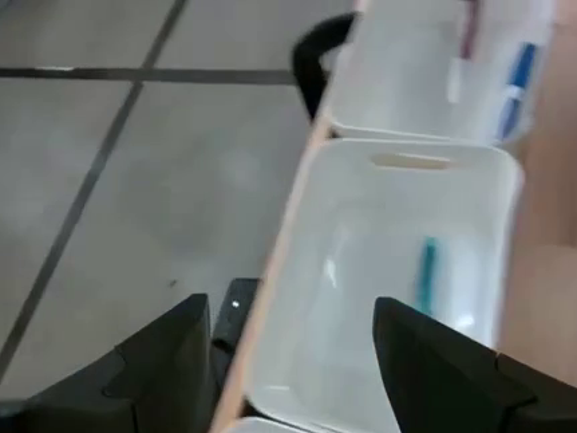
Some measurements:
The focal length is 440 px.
| lateral correction for the blue marker near (522, 73) | right |
| gap fingertips the teal marker near (427, 272) | 23.8 centimeters |
| remaining stroke from the gripper tips to the blue marker near (522, 73) | 28.9 centimeters |
